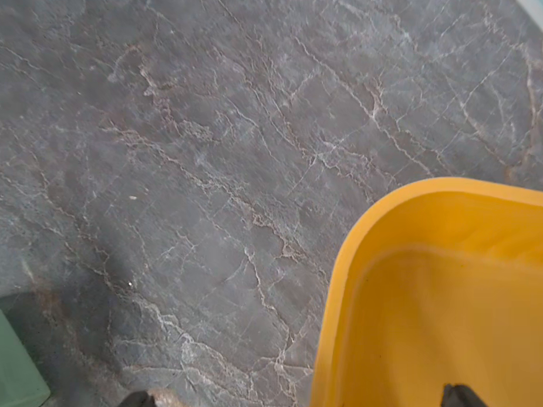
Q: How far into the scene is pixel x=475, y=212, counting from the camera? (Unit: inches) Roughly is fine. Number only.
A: 7
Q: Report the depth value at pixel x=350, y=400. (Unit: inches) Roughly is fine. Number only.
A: 8
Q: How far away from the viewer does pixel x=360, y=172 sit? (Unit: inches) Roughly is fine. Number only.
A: 9
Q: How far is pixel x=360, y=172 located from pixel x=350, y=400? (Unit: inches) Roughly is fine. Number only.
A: 4
